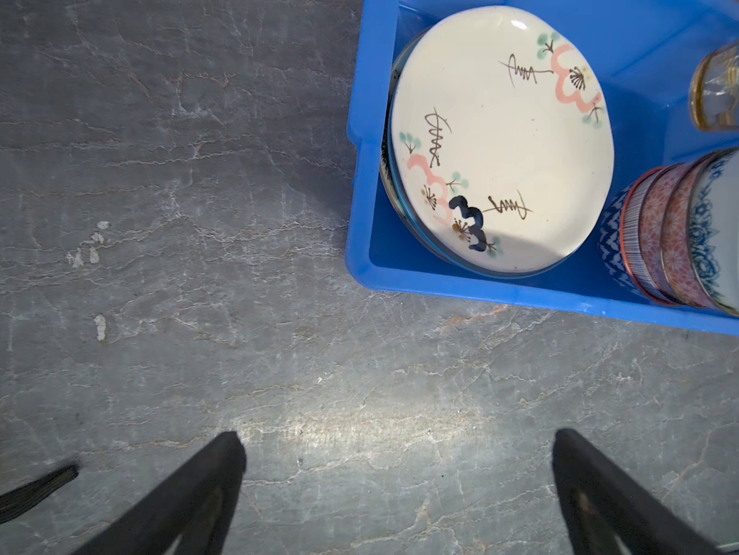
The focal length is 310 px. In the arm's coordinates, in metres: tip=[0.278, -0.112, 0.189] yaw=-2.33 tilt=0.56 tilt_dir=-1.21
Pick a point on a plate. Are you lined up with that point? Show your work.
Plate: at (502, 143)
Spot straight below the gripper: (332, 343)
Gap right in the picture ~ 0.137 m
Gap up in the picture ~ 0.159 m
Picture right, in the arm's axes = (cos(yaw), sin(yaw)) = (cos(-2.33), sin(-2.33)) = (-0.688, -0.725)
Picture up, in the arm's axes = (-sin(yaw), cos(yaw)) = (0.725, -0.688)
Move = gap right * picture right + gap up * picture up = 0.137 * (-0.688, -0.725) + 0.159 * (0.725, -0.688) = (0.021, -0.209) m
Goal = tip + move = (0.278, -0.112) + (0.021, -0.209) = (0.299, -0.321) m
Length of the move = sqrt(0.021**2 + (-0.209)**2) = 0.210 m
Lined up (within 0.02 m)? 0.210 >= 0.02, so no
